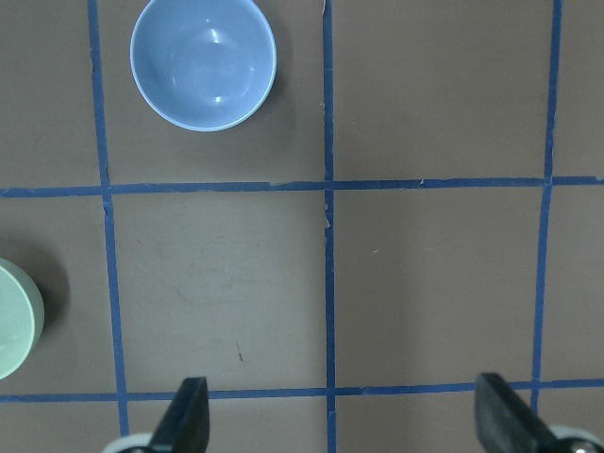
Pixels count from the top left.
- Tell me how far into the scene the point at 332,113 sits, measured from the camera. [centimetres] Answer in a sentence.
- The picture puts the point at 332,113 at a depth of 46.6 cm.
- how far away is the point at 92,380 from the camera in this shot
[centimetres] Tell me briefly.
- The depth of the point at 92,380 is 50.0 cm.
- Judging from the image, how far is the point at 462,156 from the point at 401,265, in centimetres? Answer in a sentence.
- Going straight from the point at 462,156 to the point at 401,265 covers 13.7 cm.
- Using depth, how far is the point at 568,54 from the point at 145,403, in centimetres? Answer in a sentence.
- Taking depth into account, the point at 568,54 and the point at 145,403 are 60.7 cm apart.
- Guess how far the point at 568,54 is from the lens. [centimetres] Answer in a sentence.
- The camera sees the point at 568,54 at a depth of 46.4 cm.
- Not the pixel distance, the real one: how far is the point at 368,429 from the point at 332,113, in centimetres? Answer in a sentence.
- A string stretched from the point at 368,429 to the point at 332,113 would measure 36.7 cm.
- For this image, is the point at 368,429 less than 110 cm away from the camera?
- Yes.
